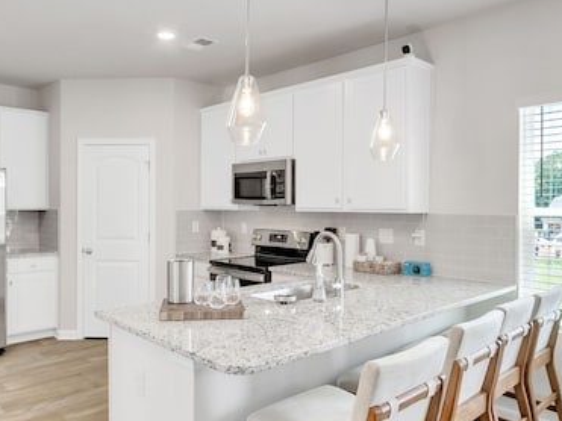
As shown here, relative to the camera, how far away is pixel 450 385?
1901 millimetres

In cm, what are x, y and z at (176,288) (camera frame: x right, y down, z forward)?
(-45, 33, 213)

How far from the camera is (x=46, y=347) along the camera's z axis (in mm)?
4510

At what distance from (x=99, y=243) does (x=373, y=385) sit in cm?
388

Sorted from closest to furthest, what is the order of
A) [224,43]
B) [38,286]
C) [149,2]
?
[149,2], [224,43], [38,286]

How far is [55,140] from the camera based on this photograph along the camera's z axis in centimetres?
481

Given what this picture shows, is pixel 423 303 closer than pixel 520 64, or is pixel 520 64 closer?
pixel 423 303

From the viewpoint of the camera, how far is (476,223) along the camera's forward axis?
337 cm

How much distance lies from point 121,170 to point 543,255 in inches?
140

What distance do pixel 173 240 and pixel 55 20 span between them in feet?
7.36

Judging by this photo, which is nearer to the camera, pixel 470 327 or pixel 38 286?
pixel 470 327

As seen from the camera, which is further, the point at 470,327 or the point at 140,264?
the point at 140,264

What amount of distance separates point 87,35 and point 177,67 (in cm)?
101

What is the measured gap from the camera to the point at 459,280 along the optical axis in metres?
3.37

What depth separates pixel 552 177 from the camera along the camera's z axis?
3146 mm

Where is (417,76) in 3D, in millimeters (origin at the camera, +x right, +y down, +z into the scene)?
(889, -886, 3430)

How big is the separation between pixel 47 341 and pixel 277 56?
3.41m

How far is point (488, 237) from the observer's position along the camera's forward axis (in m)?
3.32

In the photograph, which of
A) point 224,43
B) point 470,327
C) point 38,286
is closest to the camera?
point 470,327

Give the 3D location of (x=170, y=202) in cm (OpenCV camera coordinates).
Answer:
(-108, -8, 479)

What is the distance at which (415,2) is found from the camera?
3.12 m

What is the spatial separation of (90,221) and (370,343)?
318cm

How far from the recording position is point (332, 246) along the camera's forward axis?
159 inches
